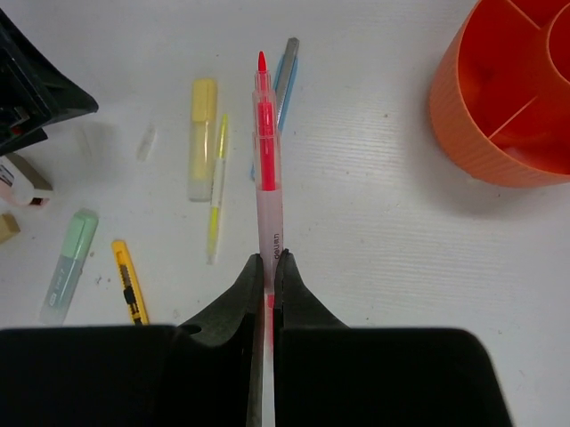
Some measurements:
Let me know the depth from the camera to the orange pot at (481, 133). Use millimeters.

approximately 226 millimeters

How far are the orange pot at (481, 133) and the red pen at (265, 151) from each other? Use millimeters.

approximately 170 millimeters

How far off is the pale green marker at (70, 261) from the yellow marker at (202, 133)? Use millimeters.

approximately 185 millimeters

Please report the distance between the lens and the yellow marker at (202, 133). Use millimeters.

approximately 337 millimeters

